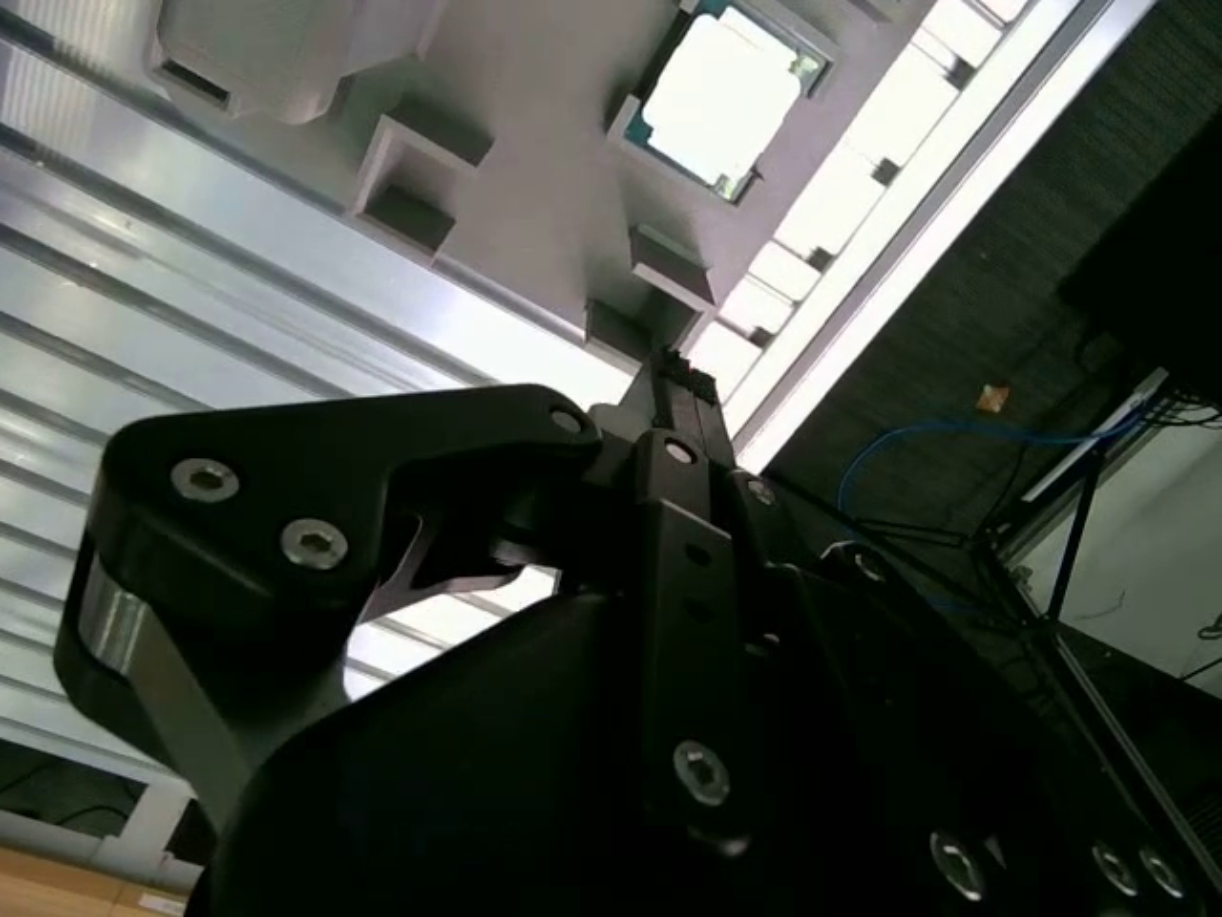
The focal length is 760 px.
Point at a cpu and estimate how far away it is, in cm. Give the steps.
Location: (737, 94)
Edge pixels: (669, 58), (778, 129)
Size in pixels = sqrt((778 - 669)^2 + (129 - 58)^2) = 130 px
Real size: about 4.4 cm
Distance = focal length * real size / size in pixels = 760 * 4.4 / 130 = 25.7 cm
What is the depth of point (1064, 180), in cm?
105.8
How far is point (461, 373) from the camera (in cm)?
33.1
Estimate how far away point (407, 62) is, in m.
0.260
